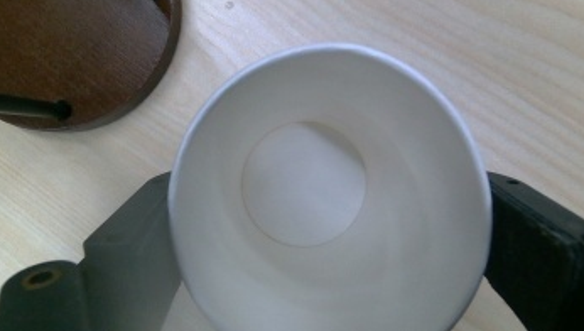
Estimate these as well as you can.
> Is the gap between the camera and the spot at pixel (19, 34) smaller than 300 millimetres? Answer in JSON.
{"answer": true}
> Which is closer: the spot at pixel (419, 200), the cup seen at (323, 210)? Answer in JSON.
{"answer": "spot at pixel (419, 200)"}
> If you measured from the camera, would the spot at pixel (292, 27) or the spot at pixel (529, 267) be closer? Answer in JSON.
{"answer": "spot at pixel (529, 267)"}
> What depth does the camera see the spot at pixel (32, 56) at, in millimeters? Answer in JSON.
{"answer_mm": 157}
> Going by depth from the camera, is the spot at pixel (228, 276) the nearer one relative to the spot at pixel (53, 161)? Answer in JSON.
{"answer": true}
